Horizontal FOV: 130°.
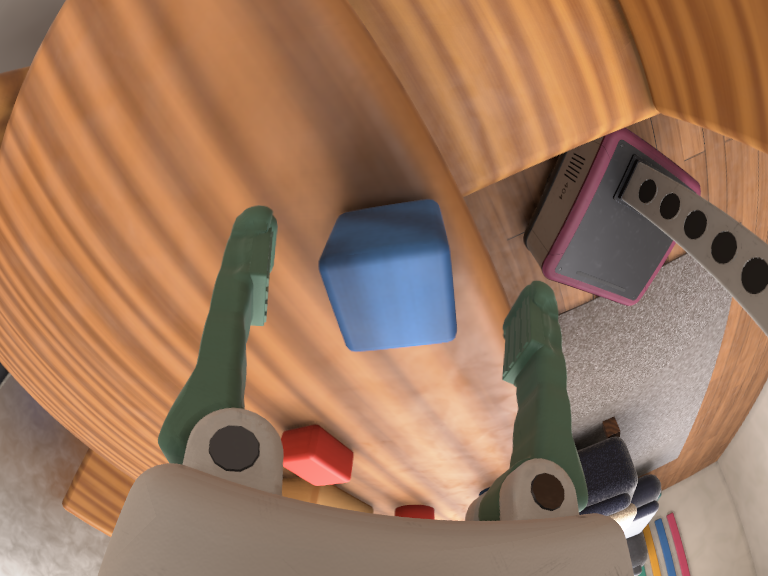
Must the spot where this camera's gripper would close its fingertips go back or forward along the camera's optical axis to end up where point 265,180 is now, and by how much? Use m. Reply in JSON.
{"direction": "forward", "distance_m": 0.018}

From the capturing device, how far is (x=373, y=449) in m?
0.294

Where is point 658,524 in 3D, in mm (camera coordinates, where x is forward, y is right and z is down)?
(2360, 3299, 2842)

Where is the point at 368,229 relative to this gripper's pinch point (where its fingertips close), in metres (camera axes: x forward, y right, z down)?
(0.000, -0.013, -0.017)

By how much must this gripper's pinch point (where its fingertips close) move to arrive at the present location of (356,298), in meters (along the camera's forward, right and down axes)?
(-0.006, -0.017, 0.011)

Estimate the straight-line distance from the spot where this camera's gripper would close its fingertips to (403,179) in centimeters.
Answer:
4.7

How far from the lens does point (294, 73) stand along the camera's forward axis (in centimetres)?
12.4

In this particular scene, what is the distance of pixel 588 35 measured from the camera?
0.287m

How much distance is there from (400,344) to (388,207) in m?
0.062

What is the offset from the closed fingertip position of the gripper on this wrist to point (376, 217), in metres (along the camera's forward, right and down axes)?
(0.009, -0.010, -0.024)

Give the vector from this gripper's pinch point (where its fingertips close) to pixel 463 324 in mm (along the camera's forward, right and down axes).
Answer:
(64, 41, 29)

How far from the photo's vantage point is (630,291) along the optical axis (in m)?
0.780

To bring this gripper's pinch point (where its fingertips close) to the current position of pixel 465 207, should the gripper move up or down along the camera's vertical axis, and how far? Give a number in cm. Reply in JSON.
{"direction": "up", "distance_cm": 3.6}

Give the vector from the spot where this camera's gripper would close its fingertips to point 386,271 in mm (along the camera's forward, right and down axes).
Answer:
(-14, -6, 1)

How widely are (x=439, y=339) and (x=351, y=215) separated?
6.8 centimetres

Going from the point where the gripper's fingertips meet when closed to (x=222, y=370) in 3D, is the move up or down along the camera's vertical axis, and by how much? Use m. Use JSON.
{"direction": "down", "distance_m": 0.024}

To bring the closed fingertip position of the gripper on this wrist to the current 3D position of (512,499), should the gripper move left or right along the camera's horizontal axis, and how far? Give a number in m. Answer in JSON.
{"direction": "right", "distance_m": 0.020}

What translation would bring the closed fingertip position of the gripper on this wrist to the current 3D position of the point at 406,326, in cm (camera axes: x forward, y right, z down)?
(0.1, 0.3, 2.2)

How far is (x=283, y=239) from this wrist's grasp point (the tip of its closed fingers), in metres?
0.073

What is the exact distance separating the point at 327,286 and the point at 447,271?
1.79 inches
